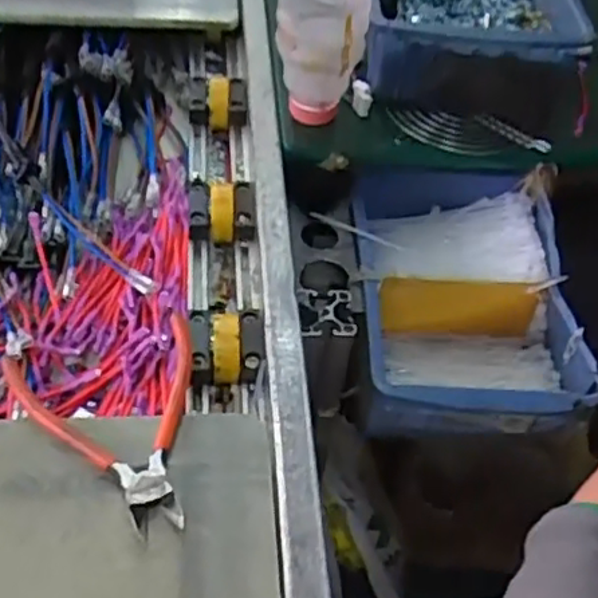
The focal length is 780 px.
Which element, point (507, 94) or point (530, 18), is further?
point (530, 18)

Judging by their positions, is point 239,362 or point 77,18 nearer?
point 239,362

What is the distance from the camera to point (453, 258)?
0.636m

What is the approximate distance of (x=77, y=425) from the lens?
44.1 cm

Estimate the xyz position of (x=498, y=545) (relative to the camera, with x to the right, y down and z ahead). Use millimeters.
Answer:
(326, 403, 1269)

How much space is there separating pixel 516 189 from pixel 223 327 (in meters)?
0.311

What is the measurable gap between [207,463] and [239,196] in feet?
0.854

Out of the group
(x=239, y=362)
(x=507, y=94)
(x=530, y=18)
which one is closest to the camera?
(x=239, y=362)

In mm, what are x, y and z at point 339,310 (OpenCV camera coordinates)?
(28, 8, 541)

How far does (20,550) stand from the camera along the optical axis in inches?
15.77

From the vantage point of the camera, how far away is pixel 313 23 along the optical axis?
566 millimetres

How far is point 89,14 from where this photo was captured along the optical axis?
28.66 inches

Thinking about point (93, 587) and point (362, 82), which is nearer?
point (93, 587)

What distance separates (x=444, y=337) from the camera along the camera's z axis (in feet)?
2.067

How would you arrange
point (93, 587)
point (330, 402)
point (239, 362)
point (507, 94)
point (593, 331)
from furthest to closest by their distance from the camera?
1. point (593, 331)
2. point (507, 94)
3. point (330, 402)
4. point (239, 362)
5. point (93, 587)

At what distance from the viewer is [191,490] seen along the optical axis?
0.426m

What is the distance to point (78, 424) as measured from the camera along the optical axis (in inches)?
17.37

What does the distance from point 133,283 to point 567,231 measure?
0.497 m

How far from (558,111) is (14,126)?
1.614 feet

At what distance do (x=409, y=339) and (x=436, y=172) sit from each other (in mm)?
147

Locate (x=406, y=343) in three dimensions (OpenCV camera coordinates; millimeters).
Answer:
(87, 36, 625)

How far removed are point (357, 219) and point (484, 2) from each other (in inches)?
9.85

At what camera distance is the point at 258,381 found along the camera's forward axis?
0.518m
